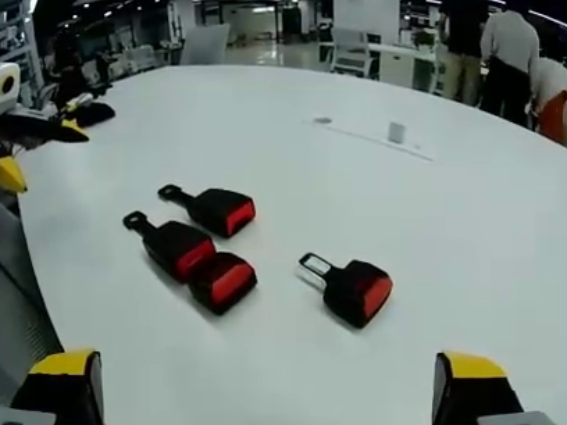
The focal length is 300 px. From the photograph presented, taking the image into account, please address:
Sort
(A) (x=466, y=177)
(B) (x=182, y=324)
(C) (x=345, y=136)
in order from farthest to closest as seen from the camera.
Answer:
(C) (x=345, y=136), (A) (x=466, y=177), (B) (x=182, y=324)

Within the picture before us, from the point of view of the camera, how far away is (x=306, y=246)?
0.334 m

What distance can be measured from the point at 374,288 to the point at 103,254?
310 mm

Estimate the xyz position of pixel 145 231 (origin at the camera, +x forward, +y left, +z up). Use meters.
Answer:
(0.339, 0.172, -0.022)

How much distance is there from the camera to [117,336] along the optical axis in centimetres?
22.2

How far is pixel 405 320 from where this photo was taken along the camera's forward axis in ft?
0.815

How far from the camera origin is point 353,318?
240 millimetres

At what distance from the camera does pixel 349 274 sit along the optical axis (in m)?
0.260

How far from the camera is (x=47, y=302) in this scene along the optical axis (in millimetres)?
242

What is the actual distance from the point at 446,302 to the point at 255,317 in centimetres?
19.8

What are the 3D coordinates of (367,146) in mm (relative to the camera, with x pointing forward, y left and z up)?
(598, -179, 141)

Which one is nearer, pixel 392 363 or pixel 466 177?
pixel 392 363

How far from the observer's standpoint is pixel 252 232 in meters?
0.353

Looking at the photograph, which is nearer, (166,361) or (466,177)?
(166,361)

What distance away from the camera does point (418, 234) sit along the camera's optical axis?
35.6cm

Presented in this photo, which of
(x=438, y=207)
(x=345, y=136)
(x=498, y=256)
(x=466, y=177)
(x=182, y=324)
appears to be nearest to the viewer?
(x=182, y=324)

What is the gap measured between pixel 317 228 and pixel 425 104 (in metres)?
0.938

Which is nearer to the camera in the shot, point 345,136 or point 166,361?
point 166,361

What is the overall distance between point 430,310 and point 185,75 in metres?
1.424

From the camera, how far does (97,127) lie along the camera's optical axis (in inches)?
30.12

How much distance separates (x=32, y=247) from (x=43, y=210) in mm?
112

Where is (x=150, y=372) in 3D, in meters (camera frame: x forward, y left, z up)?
(0.197, 0.107, -0.131)

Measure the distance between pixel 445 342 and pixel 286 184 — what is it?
0.318m
